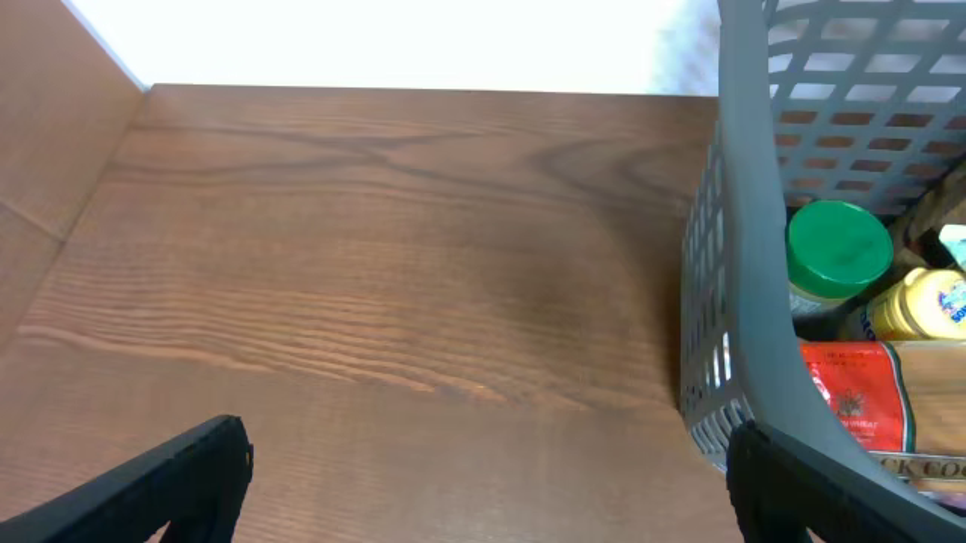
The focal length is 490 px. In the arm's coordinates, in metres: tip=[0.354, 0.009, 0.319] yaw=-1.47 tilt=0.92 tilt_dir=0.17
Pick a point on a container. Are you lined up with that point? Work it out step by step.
Container: at (746, 379)
Spot straight below the gripper: (521, 496)
Offset right in the image ≈ 0.076 m
Offset up in the image ≈ 0.024 m
Image right, in the arm's axes = (cos(yaw), sin(yaw)) = (cos(-1.47), sin(-1.47)) = (0.101, -0.995)
Image up, in the arm's axes = (-sin(yaw), cos(yaw)) = (0.995, 0.101)
Move = offset right × image right + offset up × image up = 0.076 × (0.101, -0.995) + 0.024 × (0.995, 0.101) = (0.032, -0.073) m
Goal = tip + move = (0.354, 0.009) + (0.032, -0.073) = (0.386, -0.064) m
Distance to move = √(0.032² + (-0.073)²) = 0.080 m
Lined up (within 0.02 m)? 0.080 ≥ 0.02, so no
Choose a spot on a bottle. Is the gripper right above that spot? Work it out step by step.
Bottle: at (836, 239)
Spot straight below the gripper: (521, 496)
Offset right in the image ≈ 0.223 m
Offset up in the image ≈ 0.157 m
Image right, in the arm's axes = (cos(yaw), sin(yaw)) = (cos(-1.47), sin(-1.47)) = (0.101, -0.995)
Image up, in the arm's axes = (-sin(yaw), cos(yaw)) = (0.995, 0.101)
Move = offset right × image right + offset up × image up = 0.223 × (0.101, -0.995) + 0.157 × (0.995, 0.101) = (0.179, -0.206) m
Goal = tip + move = (0.354, 0.009) + (0.179, -0.206) = (0.533, -0.197) m
Distance to move = √(0.179² + (-0.206)²) = 0.273 m
Lined up (within 0.02 m)? 0.273 ≥ 0.02, so no
